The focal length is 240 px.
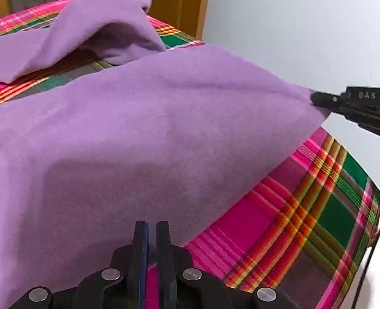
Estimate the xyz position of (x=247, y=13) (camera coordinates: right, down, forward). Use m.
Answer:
(0.320, -0.715, 1.030)

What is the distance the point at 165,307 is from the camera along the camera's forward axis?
6.3 cm

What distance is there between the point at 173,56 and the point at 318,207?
18.8 cm

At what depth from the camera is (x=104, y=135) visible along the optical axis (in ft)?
0.55

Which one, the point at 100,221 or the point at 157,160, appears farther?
the point at 157,160

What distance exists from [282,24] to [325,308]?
1135 millimetres

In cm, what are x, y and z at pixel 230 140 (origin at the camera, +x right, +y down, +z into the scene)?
(3.3, -1.1, 18.7)

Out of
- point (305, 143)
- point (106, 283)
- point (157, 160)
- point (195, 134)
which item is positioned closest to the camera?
point (106, 283)

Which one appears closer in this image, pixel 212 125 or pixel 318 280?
pixel 318 280

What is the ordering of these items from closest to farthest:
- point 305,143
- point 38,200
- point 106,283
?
1. point 106,283
2. point 38,200
3. point 305,143

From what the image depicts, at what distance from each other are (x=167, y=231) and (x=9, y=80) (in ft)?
0.79

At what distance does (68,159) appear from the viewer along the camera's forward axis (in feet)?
0.49

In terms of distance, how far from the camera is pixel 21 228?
113 mm

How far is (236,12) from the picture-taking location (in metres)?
1.08

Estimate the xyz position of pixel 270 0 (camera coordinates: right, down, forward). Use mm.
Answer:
(408, -723, 902)

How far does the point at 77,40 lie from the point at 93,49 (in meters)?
0.06

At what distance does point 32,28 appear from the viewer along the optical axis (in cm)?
31.9

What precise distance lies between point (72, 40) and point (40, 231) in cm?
17.3

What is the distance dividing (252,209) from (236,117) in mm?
84

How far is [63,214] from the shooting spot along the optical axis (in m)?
0.13

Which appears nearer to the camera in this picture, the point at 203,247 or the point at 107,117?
the point at 203,247

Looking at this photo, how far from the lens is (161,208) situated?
14.2 centimetres

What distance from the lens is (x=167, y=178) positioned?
0.508 ft
